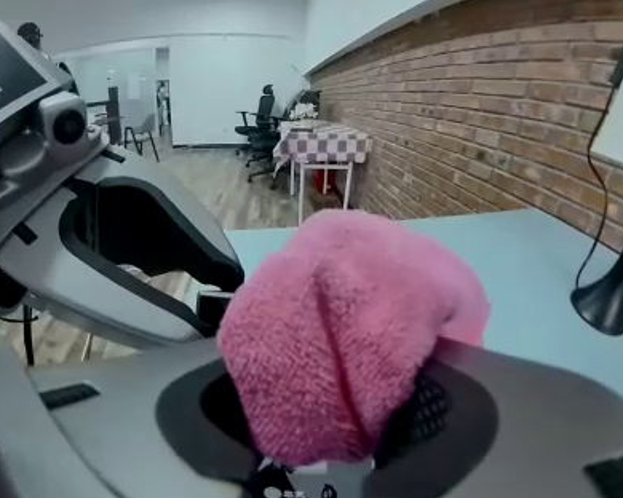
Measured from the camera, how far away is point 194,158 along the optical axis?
10.803 feet

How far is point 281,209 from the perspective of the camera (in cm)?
204.3

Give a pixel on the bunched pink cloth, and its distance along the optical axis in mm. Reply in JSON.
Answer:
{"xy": [337, 320], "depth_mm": 66}

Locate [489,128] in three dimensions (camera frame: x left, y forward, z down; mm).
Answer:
(-572, 580, -365)

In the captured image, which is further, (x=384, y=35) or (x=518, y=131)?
(x=384, y=35)

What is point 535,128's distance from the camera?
1.404ft

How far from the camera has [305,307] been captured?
0.066 meters

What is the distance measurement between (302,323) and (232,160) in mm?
3650

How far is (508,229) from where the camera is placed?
0.394 meters

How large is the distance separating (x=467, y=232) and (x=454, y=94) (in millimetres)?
670

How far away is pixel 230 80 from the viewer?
320.7 centimetres

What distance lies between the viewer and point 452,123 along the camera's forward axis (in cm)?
73.4

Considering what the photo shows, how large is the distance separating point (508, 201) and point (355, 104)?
1.499 meters

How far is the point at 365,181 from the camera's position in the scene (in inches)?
64.30

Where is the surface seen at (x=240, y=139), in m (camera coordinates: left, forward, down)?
(1.266, 3.798, -1.840)

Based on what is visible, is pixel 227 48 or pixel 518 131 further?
pixel 227 48

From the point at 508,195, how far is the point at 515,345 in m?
0.587

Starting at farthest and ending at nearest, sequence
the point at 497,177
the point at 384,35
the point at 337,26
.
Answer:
the point at 337,26 → the point at 384,35 → the point at 497,177
